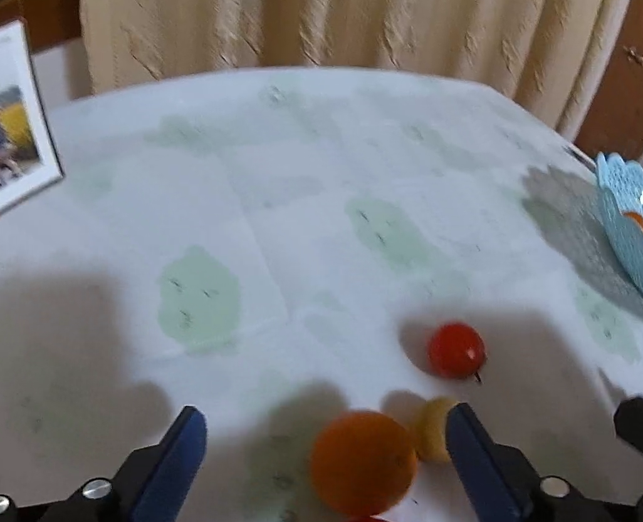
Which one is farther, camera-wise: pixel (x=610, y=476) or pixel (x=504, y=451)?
pixel (x=610, y=476)
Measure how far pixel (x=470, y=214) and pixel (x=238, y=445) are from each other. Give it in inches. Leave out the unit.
8.8
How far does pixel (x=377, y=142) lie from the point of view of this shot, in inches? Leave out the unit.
13.0
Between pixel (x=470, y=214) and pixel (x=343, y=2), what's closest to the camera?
pixel (x=470, y=214)
